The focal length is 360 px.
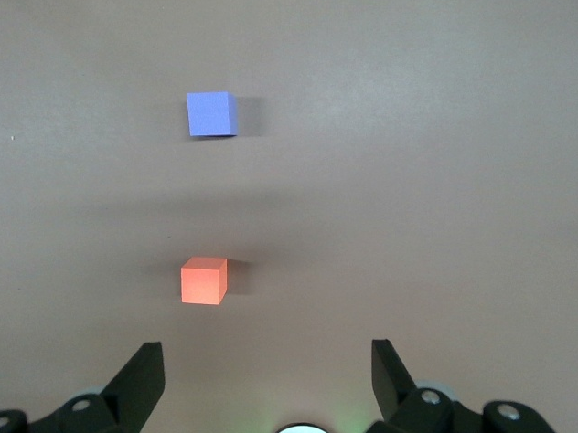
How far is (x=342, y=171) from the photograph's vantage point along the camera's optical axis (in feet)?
1.903

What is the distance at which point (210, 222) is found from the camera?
0.609m

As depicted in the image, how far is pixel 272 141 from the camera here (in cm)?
57.5

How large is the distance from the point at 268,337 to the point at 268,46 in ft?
1.632

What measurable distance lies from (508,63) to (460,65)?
73 mm

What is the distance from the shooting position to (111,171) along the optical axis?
1.957 feet

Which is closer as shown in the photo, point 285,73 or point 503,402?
point 503,402

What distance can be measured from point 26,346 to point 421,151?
80.9 centimetres

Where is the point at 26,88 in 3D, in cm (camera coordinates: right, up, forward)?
(-42.5, 20.9, 57.3)

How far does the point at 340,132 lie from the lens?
567 mm

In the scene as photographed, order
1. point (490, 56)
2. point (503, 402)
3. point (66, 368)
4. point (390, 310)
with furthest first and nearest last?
point (66, 368)
point (390, 310)
point (490, 56)
point (503, 402)

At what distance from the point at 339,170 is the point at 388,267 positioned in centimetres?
18.9

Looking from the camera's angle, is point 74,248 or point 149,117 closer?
point 149,117

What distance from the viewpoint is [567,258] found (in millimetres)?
593

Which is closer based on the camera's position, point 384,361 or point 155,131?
point 384,361

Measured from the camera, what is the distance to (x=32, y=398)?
700 millimetres

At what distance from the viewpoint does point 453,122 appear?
55.6cm

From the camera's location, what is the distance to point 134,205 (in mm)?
607

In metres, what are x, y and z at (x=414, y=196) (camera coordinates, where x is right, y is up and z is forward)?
(0.208, 0.033, 0.584)

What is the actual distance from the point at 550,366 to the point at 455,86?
53.4 centimetres

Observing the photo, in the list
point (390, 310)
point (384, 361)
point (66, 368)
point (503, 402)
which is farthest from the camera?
point (66, 368)

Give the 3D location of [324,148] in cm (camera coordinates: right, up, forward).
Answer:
(5.7, 11.0, 57.3)

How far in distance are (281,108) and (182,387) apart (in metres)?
0.553
